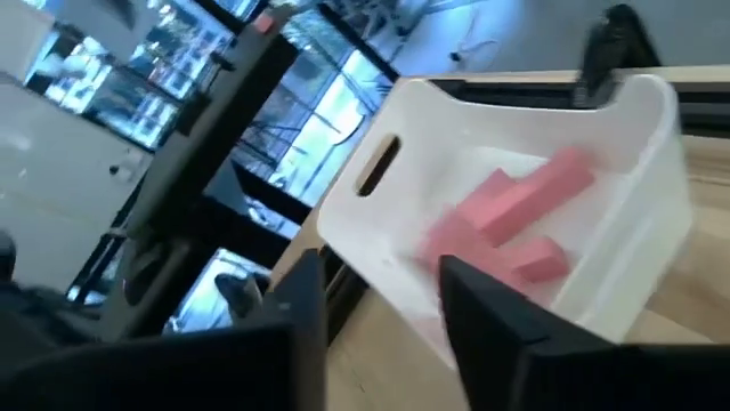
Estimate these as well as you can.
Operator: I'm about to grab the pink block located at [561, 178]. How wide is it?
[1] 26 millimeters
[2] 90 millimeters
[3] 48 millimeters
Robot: [1]
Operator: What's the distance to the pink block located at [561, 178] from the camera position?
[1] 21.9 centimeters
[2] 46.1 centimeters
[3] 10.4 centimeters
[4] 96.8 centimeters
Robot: [1]
